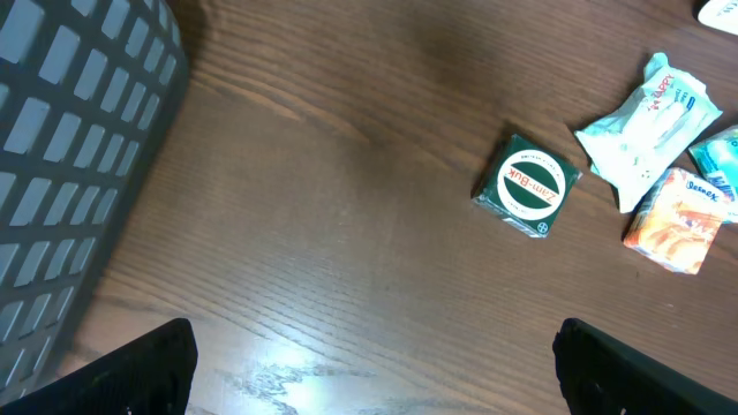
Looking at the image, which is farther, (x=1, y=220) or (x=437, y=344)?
(x=437, y=344)

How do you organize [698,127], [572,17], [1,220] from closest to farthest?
[1,220]
[698,127]
[572,17]

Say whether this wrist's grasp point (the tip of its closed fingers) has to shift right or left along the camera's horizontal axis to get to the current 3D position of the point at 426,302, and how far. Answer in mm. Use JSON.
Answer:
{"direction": "right", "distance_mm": 47}

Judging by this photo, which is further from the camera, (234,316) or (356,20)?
(356,20)

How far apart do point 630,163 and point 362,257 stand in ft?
0.751

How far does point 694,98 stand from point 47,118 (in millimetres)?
439

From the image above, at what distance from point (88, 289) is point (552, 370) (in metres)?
0.383

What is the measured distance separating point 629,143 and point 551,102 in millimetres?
71

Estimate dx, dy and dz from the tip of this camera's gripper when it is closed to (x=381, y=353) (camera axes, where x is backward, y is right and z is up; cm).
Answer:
(-21.4, 0.9, -8.6)

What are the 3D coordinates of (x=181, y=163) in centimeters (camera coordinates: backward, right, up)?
(-31.5, -16.0, 3.8)

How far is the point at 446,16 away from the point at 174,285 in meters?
0.329

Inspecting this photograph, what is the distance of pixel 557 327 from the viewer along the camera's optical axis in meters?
0.315

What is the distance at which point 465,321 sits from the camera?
0.313 m

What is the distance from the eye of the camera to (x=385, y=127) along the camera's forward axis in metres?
0.323

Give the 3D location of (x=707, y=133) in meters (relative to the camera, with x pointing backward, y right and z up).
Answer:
(-0.332, 0.302, 0.068)

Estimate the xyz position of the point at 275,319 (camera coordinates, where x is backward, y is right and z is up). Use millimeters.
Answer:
(-308, -79, -92)

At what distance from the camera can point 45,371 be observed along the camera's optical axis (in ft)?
0.902

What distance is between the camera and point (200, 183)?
0.314m

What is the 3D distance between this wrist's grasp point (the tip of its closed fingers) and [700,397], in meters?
0.064

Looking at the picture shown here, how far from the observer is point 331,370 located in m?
0.306

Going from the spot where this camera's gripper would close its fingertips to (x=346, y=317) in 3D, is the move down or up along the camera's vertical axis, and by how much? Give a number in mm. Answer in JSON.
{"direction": "down", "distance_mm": 57}

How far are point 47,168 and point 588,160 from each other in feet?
1.257

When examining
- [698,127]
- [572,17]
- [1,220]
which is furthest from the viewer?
[572,17]

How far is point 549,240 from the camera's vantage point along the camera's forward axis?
0.320 metres

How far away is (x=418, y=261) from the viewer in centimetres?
31.5

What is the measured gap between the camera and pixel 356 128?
32.2 centimetres

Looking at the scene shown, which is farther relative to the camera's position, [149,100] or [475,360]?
[475,360]
